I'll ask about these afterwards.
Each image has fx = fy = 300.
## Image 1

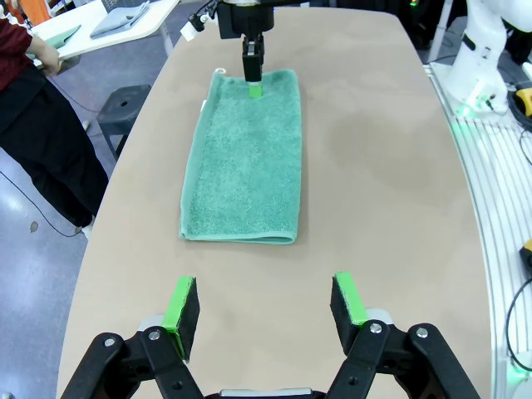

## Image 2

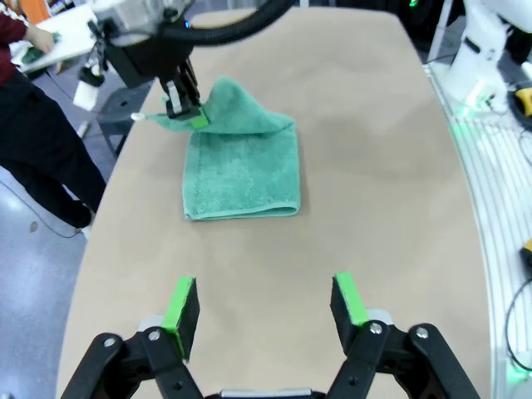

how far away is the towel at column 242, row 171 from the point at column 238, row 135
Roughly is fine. 7 centimetres.
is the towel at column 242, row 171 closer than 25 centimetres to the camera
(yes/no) No.
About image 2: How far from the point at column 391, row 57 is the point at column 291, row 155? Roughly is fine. 38 centimetres.
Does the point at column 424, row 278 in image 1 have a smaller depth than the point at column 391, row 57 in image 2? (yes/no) Yes.
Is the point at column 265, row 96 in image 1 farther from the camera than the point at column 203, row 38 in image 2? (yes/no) Yes.
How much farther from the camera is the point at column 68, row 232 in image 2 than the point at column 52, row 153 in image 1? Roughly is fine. 68 centimetres.
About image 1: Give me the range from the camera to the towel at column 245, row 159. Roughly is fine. 46 centimetres.
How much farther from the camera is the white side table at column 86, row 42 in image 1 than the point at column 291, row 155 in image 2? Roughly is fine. 37 centimetres.
